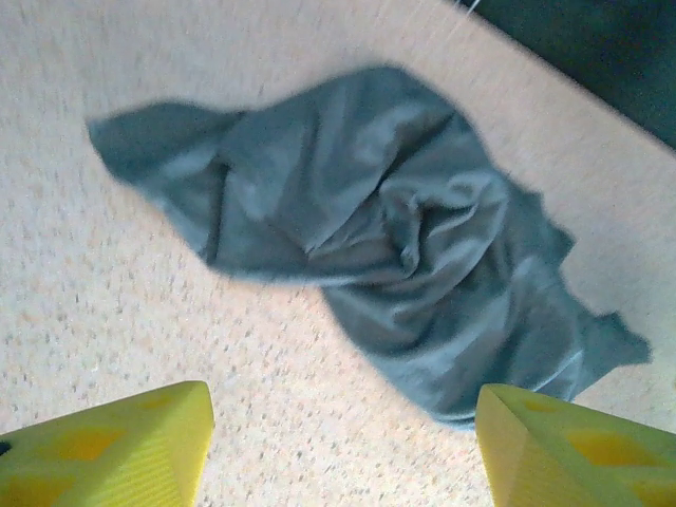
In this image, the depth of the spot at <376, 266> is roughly 33 centimetres.
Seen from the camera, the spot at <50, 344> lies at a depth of 27 centimetres.
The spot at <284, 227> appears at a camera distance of 33 centimetres.
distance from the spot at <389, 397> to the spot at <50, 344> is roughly 25 centimetres
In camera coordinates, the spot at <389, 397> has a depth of 33 centimetres.
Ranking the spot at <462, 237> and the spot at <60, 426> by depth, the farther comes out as the spot at <462, 237>.
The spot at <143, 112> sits 33 centimetres from the camera.
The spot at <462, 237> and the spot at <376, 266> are 7 centimetres apart.
